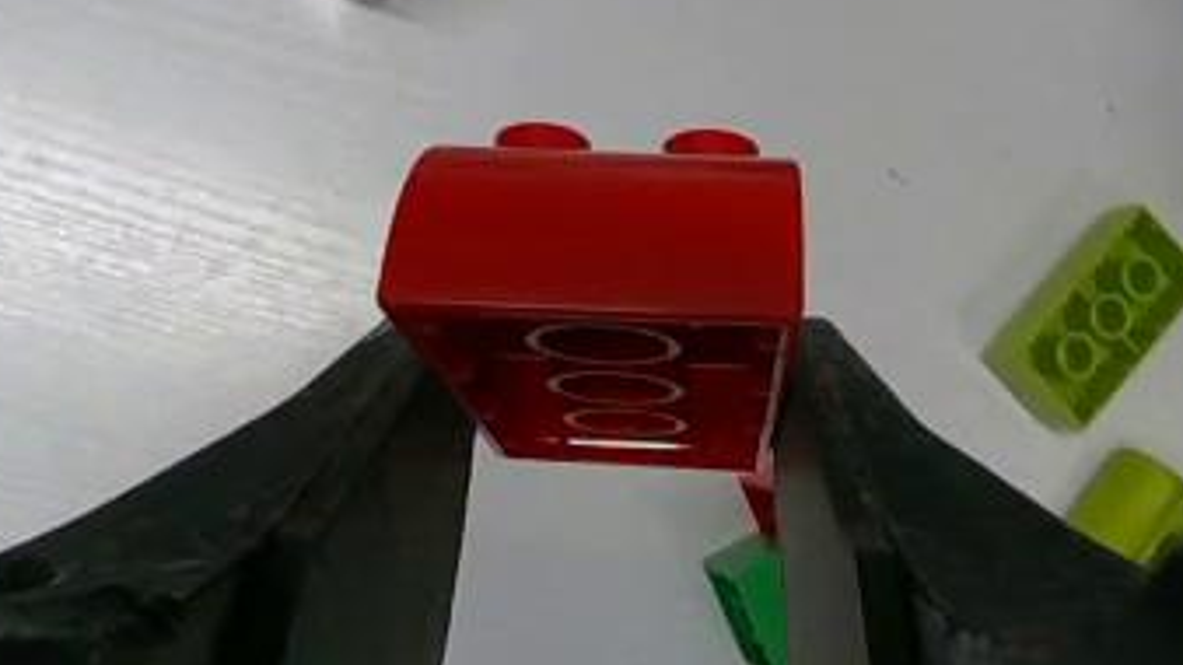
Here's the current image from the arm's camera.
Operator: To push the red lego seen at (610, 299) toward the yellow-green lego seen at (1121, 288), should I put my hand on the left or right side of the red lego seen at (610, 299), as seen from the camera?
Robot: Left.
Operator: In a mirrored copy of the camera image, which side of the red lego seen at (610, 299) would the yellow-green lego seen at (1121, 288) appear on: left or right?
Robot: Left.
